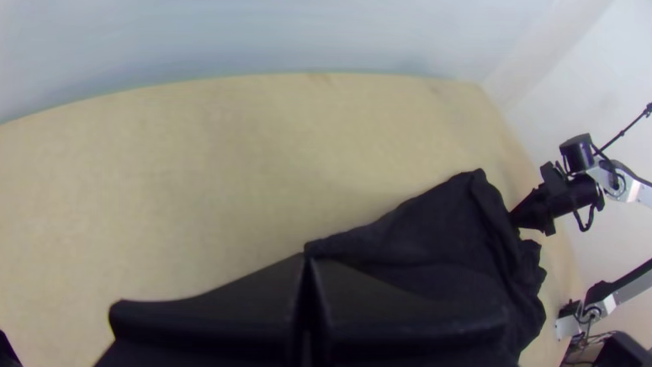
Find the depth of the surface at (x=440, y=283). In m, please. Roughly is fine.
=> 0.37
Which of the surface at (x=380, y=259) and the surface at (x=516, y=97) is at the greater distance from the camera?
=> surface at (x=516, y=97)
What's the distance from my viewpoint to the surface at (x=301, y=120)? In m, please. Roughly is fine.
=> 0.41
Which is nearest the camera out of the surface at (x=199, y=98) and the surface at (x=442, y=85)?
=> surface at (x=199, y=98)
